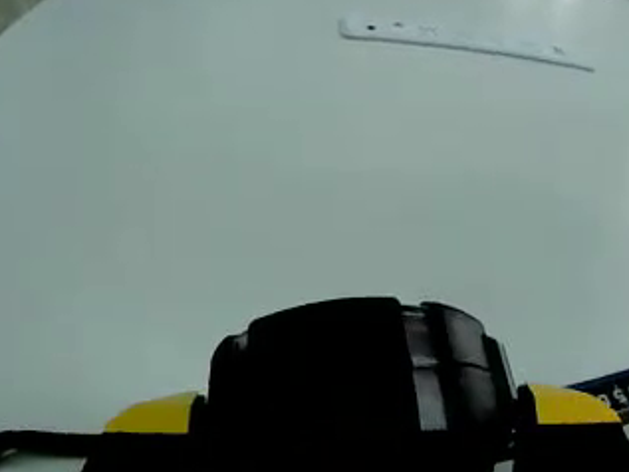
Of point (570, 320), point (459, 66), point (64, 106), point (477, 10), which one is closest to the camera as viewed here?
point (570, 320)

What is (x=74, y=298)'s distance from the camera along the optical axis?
7.16 inches

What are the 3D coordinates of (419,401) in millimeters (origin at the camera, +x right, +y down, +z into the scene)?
(21, 35, 81)

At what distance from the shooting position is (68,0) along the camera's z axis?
44.5cm

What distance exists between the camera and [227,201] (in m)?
0.227

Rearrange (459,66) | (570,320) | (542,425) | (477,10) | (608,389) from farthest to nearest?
(477,10) > (459,66) > (570,320) > (608,389) > (542,425)

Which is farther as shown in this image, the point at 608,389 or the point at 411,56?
the point at 411,56

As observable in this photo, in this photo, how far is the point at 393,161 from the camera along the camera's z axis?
0.253 meters

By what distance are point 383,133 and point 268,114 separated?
0.262 feet

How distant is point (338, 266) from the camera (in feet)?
0.663

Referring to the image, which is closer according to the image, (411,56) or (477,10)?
(411,56)

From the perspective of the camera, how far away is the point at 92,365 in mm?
162

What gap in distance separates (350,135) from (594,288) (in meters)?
0.178

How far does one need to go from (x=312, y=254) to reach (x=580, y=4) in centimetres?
76.5

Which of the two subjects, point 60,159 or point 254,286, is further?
point 60,159

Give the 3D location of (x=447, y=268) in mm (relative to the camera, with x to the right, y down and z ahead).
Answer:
(66, 17, 203)

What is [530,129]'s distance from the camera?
28.7 centimetres

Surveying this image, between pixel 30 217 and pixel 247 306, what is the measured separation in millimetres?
147

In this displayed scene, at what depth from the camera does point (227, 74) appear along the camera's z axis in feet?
1.030

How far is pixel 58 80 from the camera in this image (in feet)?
1.007

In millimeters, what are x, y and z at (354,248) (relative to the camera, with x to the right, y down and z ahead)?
(20, 7, 210)

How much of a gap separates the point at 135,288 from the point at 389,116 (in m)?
0.201

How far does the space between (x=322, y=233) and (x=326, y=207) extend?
1.8 cm
